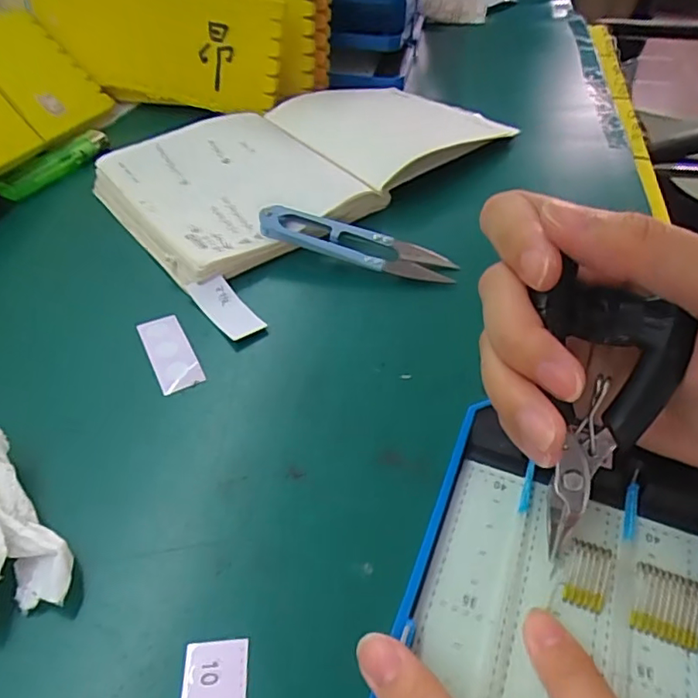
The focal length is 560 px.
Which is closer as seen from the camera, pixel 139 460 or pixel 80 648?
pixel 80 648

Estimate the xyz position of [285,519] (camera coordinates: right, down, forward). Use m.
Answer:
(-0.022, 0.061, 0.199)

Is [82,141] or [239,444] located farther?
[82,141]

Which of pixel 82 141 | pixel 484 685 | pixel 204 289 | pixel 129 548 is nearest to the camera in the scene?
pixel 484 685

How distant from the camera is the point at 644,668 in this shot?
0.161 metres

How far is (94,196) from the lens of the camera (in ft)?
1.116

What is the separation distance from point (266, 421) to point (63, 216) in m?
0.209

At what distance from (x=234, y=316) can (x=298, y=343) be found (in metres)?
0.035

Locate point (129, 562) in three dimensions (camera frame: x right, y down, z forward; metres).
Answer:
(-0.073, 0.071, 0.187)

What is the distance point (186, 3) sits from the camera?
1.251ft

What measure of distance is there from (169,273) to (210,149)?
0.341 ft

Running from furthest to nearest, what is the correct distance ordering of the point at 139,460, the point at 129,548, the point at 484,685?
the point at 139,460
the point at 129,548
the point at 484,685

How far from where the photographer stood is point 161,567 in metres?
0.187

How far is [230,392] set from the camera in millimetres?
238

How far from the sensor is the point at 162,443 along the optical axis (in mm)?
219

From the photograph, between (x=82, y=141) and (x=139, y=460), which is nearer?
(x=139, y=460)

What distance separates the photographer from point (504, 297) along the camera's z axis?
0.171 m

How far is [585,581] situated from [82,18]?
18.00 inches

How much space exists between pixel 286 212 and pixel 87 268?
118 millimetres

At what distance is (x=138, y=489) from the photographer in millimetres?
206

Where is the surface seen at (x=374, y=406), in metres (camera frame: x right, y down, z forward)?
(0.011, 0.024, 0.236)

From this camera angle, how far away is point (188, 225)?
0.300 metres

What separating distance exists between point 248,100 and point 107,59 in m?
0.105
